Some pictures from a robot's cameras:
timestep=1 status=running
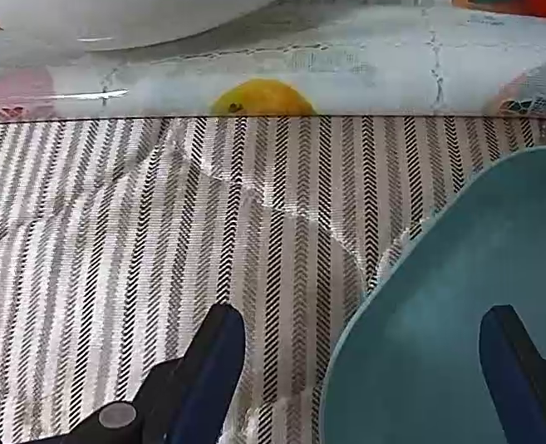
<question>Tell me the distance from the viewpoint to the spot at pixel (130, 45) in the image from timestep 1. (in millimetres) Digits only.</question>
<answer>175</answer>
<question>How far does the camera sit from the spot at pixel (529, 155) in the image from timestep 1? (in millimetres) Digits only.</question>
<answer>143</answer>
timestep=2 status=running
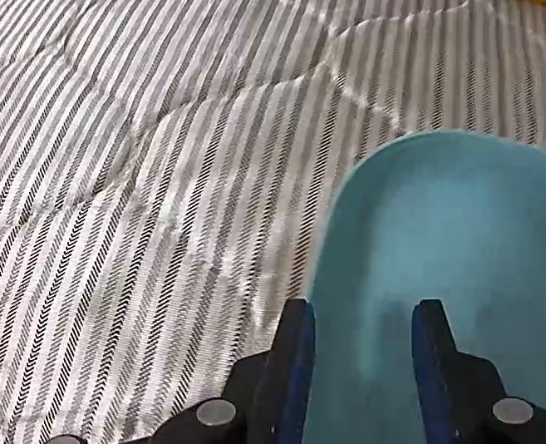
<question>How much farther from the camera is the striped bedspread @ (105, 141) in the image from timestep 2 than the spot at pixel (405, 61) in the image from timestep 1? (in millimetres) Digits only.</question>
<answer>59</answer>
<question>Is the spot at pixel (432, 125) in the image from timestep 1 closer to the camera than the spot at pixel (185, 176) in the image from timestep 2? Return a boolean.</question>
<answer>true</answer>
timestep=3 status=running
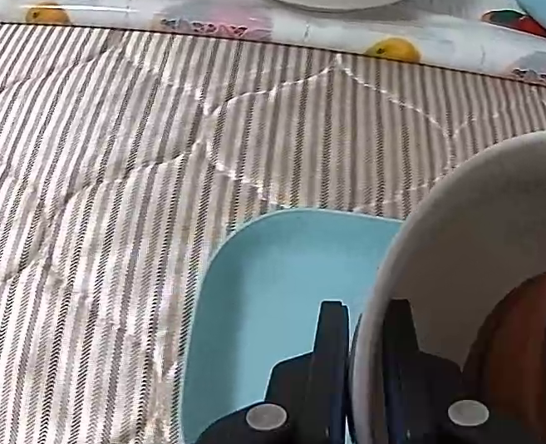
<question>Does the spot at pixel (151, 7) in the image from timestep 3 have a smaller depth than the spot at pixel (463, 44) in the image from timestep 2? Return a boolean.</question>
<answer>false</answer>
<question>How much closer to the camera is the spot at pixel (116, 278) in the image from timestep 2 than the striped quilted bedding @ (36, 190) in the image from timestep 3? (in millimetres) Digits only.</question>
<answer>73</answer>
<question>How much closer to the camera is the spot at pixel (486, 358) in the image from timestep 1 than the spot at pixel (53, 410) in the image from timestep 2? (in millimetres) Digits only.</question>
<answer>67</answer>
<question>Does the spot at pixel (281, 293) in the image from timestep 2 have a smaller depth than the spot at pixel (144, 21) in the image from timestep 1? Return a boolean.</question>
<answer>false</answer>
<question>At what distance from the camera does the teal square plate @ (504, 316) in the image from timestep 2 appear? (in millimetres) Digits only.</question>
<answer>165</answer>
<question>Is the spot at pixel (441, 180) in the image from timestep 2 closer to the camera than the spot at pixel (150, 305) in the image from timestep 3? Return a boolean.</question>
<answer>true</answer>
